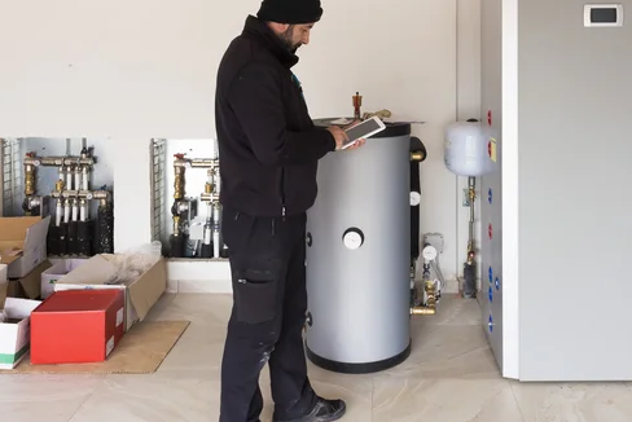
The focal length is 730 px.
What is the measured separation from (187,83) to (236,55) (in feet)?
6.18

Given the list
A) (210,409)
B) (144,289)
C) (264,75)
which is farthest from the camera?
(144,289)

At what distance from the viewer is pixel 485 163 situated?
10.3 ft

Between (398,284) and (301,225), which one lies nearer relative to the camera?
(301,225)

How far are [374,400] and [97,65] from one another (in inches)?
94.4

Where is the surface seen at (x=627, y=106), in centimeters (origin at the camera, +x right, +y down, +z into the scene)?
(114, -38, 262)

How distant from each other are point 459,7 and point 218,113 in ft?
6.77

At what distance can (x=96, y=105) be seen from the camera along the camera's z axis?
398 centimetres

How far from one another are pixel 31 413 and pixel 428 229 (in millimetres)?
2158

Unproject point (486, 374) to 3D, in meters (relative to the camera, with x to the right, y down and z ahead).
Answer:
(0.68, 0.65, 2.89)

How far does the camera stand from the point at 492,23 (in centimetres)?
284

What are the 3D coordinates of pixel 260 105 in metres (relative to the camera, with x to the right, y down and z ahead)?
(-0.15, -0.30, 2.04)

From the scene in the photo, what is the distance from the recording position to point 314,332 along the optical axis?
118 inches

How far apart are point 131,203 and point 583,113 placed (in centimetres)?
248

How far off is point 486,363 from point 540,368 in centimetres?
29

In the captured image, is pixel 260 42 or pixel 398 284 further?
pixel 398 284

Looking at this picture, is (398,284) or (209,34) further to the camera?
(209,34)

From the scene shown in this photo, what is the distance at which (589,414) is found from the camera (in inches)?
99.4

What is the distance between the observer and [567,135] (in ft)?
8.65

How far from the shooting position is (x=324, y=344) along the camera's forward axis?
2.96 metres

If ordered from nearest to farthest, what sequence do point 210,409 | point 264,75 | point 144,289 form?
point 264,75
point 210,409
point 144,289

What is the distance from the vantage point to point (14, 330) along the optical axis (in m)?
3.05

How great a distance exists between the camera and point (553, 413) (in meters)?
2.55
